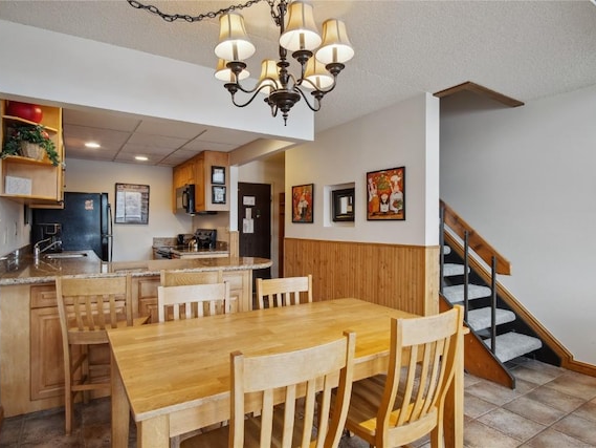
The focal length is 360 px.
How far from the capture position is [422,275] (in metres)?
3.16

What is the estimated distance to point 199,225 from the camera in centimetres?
563

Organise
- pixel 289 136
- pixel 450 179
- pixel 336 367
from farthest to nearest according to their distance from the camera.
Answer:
pixel 450 179 > pixel 289 136 > pixel 336 367

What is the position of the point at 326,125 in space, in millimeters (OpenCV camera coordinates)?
(333, -1158, 4254)

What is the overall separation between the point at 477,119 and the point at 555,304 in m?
2.02

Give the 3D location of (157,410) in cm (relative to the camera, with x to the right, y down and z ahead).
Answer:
(-40, 53, 103)

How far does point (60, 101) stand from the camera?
2.33 metres

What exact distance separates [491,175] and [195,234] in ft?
13.1

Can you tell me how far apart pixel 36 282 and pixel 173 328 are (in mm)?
1150

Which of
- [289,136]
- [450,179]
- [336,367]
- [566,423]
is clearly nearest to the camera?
[336,367]

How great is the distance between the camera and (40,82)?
2271mm

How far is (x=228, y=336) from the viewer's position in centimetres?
167

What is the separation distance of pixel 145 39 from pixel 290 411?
2405 millimetres

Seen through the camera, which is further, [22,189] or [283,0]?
[22,189]

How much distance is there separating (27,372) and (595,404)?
3838mm

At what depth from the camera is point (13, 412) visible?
2.30 metres

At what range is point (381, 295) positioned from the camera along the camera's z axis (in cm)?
361

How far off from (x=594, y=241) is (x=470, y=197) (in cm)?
118

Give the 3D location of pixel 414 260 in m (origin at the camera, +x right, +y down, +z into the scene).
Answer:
(1.05, 0.33, 3.25)

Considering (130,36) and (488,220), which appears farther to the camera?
(488,220)

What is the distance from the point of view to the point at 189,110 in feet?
9.01

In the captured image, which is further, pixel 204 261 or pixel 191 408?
pixel 204 261

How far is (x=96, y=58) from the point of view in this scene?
2.43m
